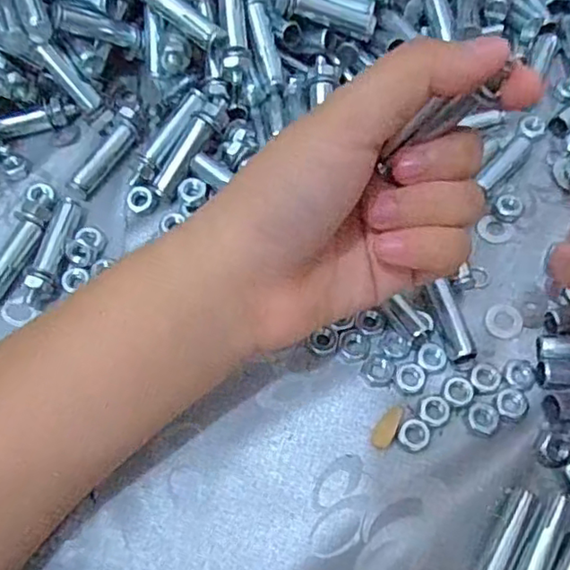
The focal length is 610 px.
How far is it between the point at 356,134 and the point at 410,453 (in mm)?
136

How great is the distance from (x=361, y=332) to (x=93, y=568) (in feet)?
0.48

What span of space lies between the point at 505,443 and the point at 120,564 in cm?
16.2

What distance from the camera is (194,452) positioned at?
0.25 meters

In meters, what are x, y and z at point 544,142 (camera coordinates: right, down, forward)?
(0.132, -0.072, 0.323)

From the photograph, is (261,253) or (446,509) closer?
(261,253)

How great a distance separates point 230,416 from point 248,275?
0.09 meters

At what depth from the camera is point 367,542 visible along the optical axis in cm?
23.0

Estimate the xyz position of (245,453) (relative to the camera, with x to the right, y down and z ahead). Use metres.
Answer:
(-0.017, 0.070, 0.250)

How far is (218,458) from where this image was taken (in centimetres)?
24.8

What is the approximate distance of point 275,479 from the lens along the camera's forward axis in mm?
245

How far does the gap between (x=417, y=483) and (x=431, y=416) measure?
0.03 m

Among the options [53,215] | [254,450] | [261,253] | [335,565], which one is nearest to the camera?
[261,253]

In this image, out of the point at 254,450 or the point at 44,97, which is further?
the point at 44,97

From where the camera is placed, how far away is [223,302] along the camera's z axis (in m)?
0.19

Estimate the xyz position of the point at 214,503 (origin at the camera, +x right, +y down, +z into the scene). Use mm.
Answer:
(-28, 88, 239)

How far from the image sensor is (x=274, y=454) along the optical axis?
9.81 inches

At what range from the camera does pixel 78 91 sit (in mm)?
307

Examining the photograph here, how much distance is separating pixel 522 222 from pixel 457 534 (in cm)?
15.1

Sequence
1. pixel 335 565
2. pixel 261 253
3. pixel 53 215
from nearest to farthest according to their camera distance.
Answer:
pixel 261 253 → pixel 335 565 → pixel 53 215

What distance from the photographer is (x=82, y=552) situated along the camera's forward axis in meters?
0.23

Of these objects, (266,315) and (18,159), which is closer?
(266,315)

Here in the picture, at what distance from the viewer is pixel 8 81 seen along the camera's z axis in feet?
0.95
